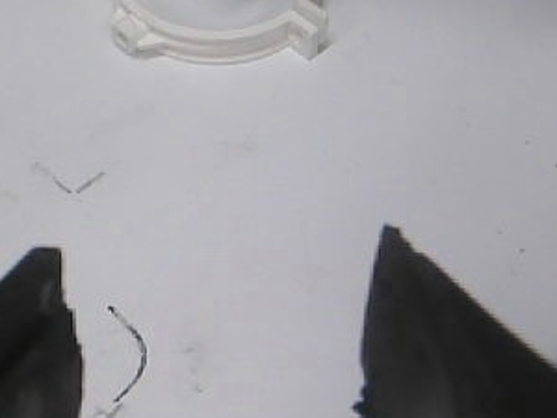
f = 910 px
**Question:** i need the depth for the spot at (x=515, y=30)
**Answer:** Approx. 49.8 centimeters.

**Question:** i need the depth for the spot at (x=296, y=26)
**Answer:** Approx. 46.9 centimeters.

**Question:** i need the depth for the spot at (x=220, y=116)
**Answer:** Approx. 45.7 centimeters.

